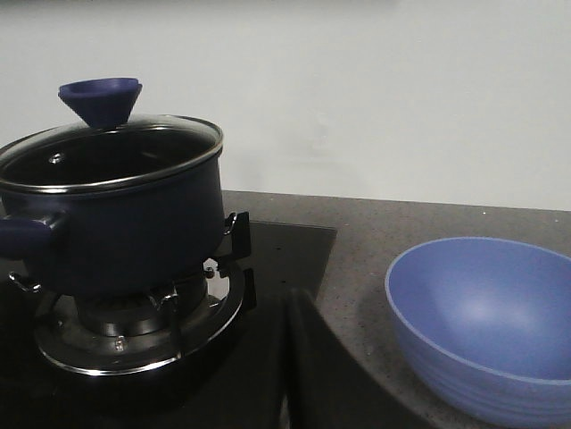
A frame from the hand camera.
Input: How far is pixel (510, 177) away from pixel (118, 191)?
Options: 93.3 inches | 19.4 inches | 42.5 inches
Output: 19.4 inches
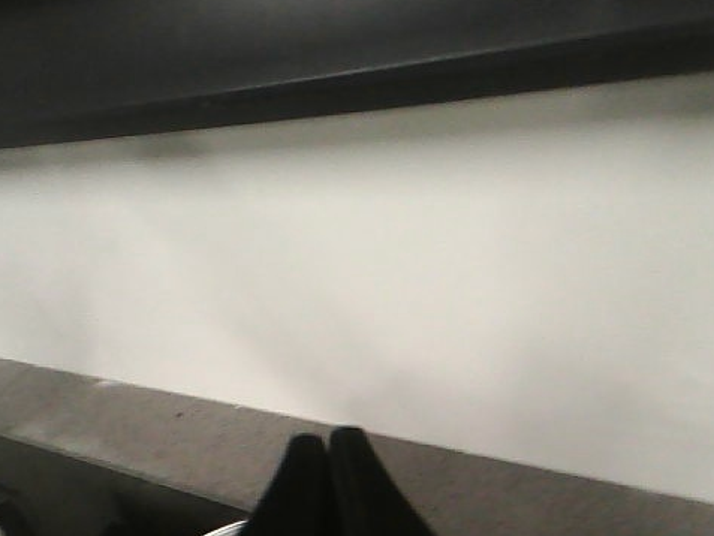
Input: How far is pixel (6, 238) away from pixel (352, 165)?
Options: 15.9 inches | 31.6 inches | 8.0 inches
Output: 15.9 inches
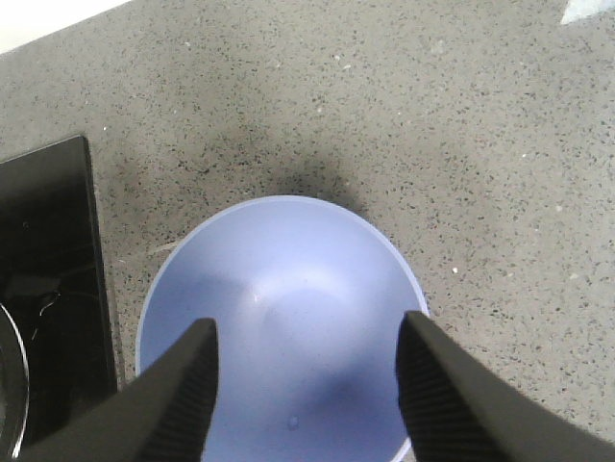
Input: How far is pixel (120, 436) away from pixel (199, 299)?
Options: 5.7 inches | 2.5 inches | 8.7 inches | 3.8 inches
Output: 8.7 inches
